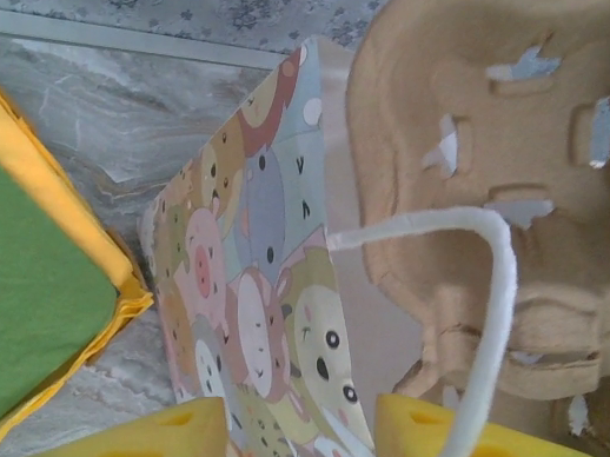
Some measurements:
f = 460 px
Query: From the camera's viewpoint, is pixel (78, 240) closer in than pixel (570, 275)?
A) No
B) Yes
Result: A
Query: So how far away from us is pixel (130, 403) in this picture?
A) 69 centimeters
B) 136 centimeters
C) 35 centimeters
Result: C
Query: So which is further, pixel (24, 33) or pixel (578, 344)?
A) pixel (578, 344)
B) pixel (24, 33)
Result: B
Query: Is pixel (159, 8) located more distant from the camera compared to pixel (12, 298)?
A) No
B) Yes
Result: B
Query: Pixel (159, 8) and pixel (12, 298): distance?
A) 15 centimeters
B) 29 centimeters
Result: B
